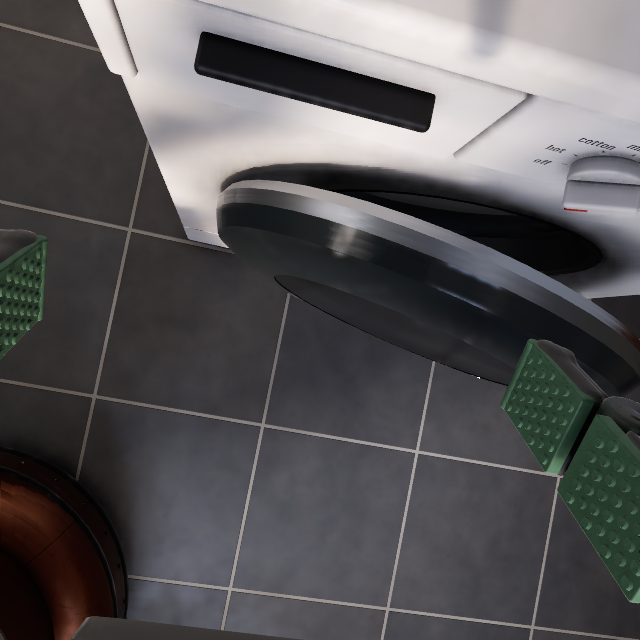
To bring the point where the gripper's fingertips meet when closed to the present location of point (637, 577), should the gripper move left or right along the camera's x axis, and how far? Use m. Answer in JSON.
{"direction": "right", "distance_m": 0.072}

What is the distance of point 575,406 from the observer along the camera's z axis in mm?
148

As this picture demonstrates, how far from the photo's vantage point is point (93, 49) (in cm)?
103.2

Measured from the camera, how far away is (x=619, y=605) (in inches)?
46.52

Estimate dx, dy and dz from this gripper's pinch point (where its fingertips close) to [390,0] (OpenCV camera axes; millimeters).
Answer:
(35, -125, 55)

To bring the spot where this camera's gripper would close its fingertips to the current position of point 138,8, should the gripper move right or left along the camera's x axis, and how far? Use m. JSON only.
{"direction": "left", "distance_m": 0.072}

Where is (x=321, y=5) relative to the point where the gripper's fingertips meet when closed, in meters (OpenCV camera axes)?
(0.008, -0.124, 0.056)

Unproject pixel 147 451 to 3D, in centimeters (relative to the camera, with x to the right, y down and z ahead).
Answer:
(-30.6, 23.3, 103.8)

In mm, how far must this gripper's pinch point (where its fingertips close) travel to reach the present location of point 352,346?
933

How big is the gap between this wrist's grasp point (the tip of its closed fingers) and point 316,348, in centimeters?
92.0

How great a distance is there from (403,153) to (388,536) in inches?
34.72

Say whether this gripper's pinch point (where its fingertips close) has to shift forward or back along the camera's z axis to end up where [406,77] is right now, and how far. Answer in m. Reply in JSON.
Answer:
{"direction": "forward", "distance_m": 0.102}

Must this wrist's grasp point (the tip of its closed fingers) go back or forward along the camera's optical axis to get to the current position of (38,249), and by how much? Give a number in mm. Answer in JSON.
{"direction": "back", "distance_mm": 21}

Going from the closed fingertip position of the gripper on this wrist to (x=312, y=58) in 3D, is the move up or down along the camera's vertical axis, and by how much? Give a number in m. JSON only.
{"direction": "up", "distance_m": 0.124}

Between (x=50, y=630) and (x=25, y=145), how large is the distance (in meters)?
0.771

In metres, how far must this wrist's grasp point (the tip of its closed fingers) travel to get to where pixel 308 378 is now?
0.921

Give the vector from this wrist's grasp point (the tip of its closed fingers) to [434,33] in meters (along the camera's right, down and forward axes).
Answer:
(0.053, -0.116, 0.061)

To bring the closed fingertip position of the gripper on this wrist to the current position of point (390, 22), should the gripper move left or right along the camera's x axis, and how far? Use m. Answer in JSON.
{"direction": "right", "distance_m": 0.035}

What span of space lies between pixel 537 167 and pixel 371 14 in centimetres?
17.3

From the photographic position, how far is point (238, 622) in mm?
1059
